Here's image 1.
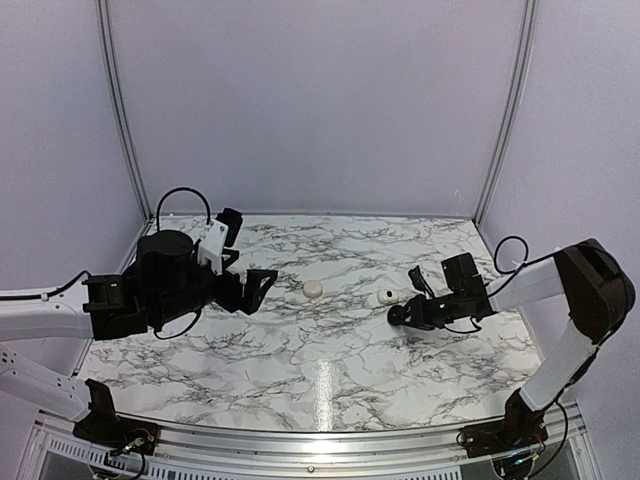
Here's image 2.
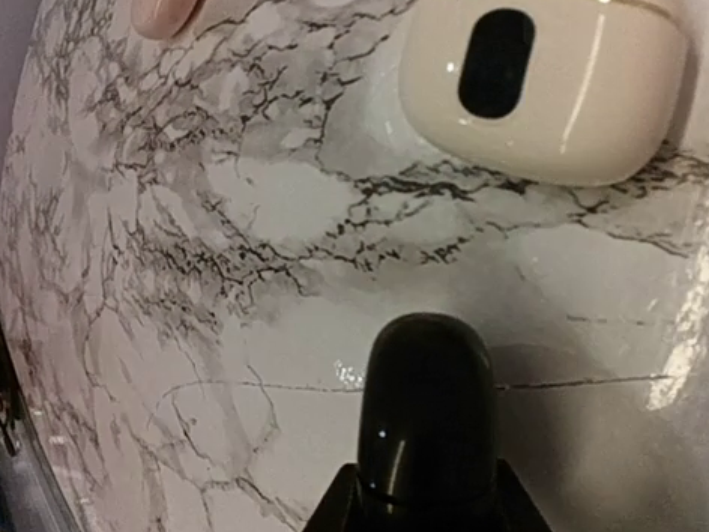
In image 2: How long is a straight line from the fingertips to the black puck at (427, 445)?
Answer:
31 millimetres.
